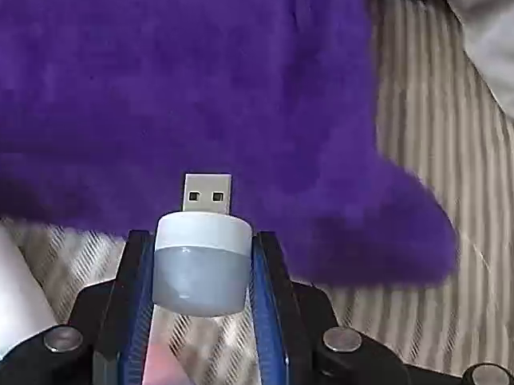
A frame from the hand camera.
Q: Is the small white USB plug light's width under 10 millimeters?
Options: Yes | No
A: No
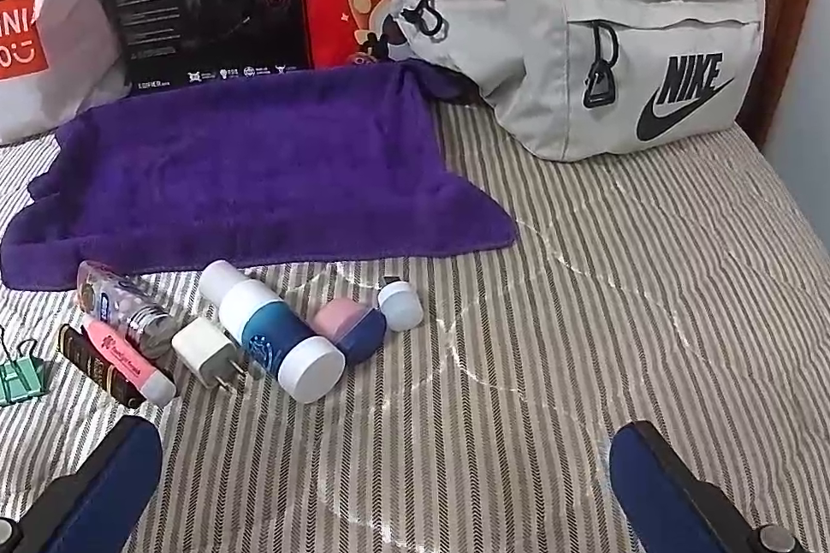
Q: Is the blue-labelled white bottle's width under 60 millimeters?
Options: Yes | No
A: Yes
